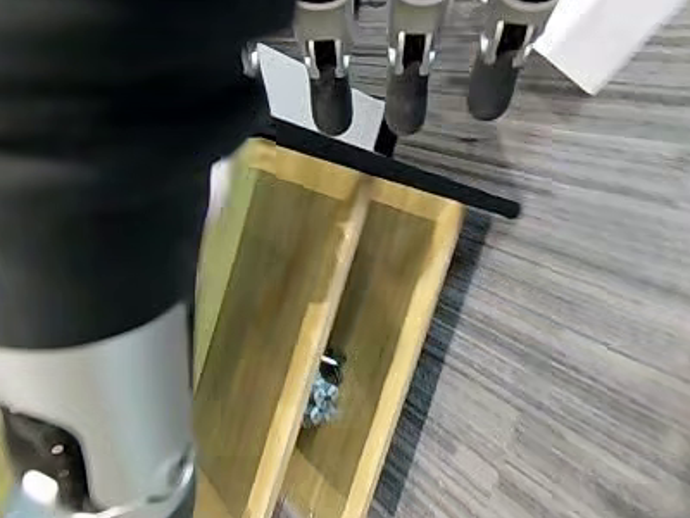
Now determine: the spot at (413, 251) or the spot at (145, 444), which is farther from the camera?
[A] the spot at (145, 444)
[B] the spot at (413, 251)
[B] the spot at (413, 251)
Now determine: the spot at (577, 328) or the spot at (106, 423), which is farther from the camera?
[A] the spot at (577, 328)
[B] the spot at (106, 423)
[A] the spot at (577, 328)
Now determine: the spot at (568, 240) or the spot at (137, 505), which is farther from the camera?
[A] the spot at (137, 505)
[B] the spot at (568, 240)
[B] the spot at (568, 240)
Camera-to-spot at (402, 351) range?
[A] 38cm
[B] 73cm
[B] 73cm
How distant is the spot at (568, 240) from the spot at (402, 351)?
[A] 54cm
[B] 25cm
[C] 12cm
[B] 25cm
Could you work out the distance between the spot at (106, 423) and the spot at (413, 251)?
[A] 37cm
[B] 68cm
[B] 68cm
